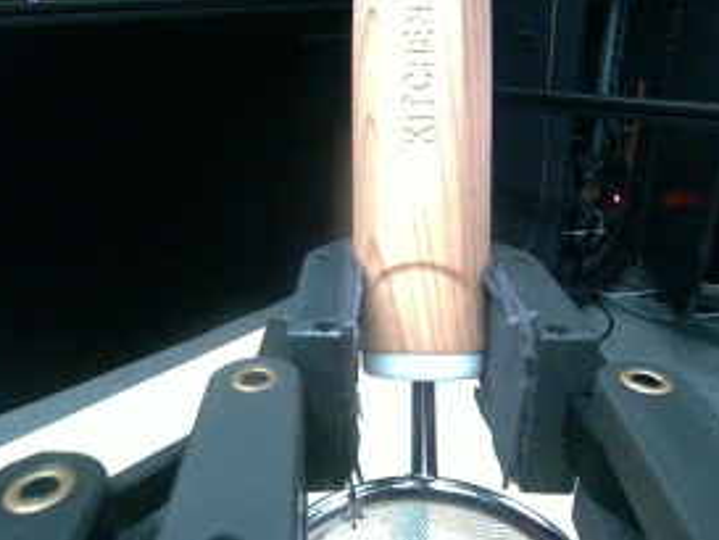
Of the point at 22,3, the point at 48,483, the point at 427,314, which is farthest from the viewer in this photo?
the point at 22,3

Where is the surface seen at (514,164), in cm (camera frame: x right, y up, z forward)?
(45.2, 30.6, 166.0)

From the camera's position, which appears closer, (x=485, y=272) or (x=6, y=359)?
(x=485, y=272)

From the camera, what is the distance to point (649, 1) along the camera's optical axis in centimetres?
163.6

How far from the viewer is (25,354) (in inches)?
46.27

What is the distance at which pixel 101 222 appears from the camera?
1.22m

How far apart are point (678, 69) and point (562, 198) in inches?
20.05

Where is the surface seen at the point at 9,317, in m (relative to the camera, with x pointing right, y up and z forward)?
(-0.702, -0.095, 1.138)

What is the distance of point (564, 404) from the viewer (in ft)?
0.26

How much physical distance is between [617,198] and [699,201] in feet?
1.02

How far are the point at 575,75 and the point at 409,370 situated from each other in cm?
157.0

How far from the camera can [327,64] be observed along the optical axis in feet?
5.02

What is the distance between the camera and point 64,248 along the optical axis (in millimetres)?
1182

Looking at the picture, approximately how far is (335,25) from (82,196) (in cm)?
78.8

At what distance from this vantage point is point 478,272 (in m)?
0.10

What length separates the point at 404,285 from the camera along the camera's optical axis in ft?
0.32

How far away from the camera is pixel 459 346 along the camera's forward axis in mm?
98

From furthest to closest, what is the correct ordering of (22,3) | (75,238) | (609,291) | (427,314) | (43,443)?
(609,291) → (75,238) → (22,3) → (43,443) → (427,314)

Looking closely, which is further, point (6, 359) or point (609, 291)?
point (609, 291)

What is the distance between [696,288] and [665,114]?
0.92 m

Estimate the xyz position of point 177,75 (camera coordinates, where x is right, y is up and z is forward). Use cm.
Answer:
(-40.0, 42.9, 125.2)

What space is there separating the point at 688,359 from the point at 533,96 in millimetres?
941
